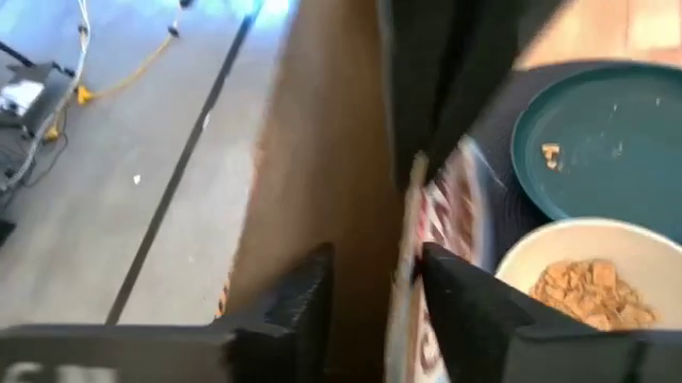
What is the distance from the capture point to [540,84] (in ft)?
1.315

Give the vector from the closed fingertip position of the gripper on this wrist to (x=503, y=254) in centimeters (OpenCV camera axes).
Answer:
(14.9, 4.1, 23.4)

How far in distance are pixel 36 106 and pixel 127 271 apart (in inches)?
66.66

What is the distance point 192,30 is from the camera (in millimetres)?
2357

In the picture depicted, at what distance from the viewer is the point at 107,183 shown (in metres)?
2.027

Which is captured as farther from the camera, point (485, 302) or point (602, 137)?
point (602, 137)

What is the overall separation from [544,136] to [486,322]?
36.7 cm

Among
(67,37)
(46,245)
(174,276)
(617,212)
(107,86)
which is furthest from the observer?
(67,37)

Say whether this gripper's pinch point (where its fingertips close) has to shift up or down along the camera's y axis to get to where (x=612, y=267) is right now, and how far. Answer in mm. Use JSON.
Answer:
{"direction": "down", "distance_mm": 42}

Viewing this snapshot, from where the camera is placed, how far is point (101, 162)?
2.120 meters

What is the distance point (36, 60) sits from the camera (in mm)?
2806

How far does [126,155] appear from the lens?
81.23 inches

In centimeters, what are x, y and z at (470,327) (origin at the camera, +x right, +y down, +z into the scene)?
(2.7, 2.8, 7.3)

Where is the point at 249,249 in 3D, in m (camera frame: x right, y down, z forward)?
(-0.027, 0.016, 0.099)

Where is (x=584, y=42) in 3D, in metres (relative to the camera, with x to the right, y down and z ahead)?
(0.288, -0.183, 0.408)

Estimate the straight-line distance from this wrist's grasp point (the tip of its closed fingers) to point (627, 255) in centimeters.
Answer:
27.3

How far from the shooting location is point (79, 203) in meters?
2.039

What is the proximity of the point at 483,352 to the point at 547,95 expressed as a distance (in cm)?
38.6

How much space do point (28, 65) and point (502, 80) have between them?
3713 mm

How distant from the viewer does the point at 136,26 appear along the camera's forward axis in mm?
2620

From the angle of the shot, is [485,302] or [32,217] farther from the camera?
[32,217]

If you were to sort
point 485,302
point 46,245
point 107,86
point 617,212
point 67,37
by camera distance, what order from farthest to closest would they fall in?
1. point 67,37
2. point 107,86
3. point 46,245
4. point 617,212
5. point 485,302

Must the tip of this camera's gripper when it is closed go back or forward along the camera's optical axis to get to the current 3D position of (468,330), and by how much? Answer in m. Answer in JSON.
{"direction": "back", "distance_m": 0.036}

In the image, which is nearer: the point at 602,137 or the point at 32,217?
the point at 602,137

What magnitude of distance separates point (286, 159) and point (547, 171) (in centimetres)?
33.7

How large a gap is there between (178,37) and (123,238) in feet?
4.749

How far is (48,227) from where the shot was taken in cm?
205.0
